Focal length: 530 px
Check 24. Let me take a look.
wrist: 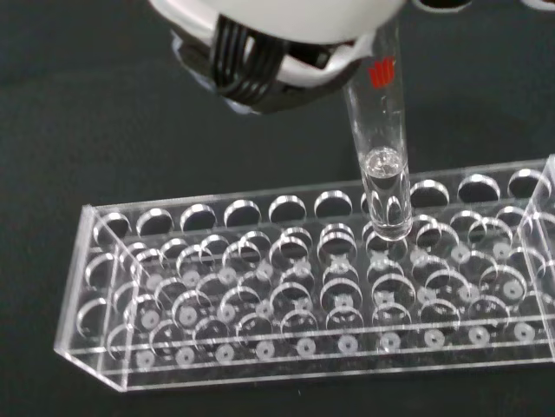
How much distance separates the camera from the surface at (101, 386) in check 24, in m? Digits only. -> 0.314
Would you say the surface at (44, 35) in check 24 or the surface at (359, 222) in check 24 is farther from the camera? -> surface at (44, 35) in check 24
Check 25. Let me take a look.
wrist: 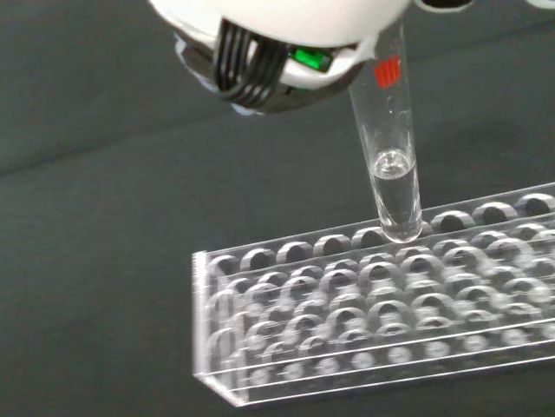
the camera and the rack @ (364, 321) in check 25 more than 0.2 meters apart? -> Yes.
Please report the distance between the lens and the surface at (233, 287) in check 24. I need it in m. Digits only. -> 0.329
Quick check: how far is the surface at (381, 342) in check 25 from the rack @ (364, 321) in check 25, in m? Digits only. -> 0.018
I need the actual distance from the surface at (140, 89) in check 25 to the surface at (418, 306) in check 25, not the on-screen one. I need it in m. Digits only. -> 0.371
